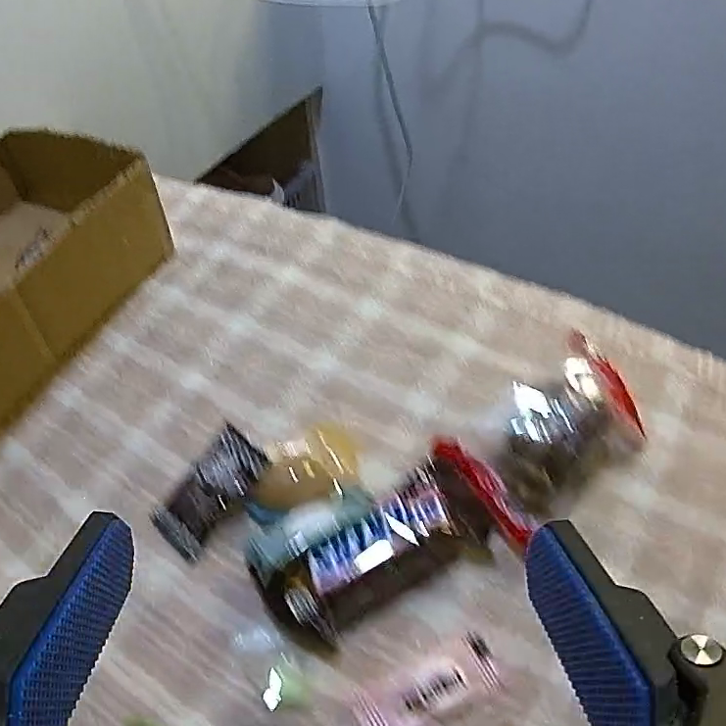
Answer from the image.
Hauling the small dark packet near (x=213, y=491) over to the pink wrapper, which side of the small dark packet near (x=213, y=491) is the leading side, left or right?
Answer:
right
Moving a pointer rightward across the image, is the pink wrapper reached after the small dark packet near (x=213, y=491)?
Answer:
yes
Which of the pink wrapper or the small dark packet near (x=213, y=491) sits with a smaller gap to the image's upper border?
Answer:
the small dark packet
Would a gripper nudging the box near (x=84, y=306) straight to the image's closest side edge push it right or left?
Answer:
left
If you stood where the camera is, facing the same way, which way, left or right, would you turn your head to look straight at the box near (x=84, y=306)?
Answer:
left
